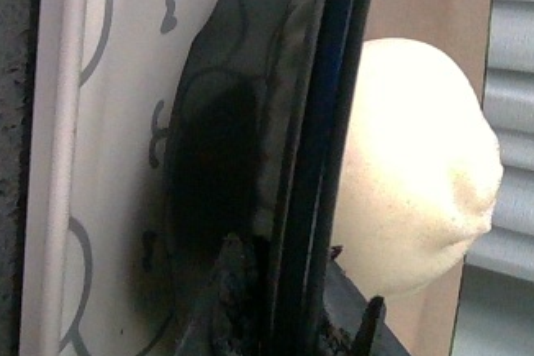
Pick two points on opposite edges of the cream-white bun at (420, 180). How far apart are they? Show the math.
Actual span ≈ 5.4 cm
Edges: (402, 293), (441, 52)
Span in pixels = √((441 − 402)² + (293 − 52)²) = 244 px
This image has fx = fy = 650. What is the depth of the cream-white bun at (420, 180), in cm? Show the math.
Distance = focal length × actual span ÷ span in pixels = 650 × 5.4 ÷ 244 = 14.4 cm
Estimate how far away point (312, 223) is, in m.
0.07
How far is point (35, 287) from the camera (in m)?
0.11
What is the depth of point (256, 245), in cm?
9.2
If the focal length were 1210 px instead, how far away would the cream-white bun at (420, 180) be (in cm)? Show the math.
Distance = focal length × actual span ÷ span in pixels = 1210 × 5.4 ÷ 244 = 26.8 cm
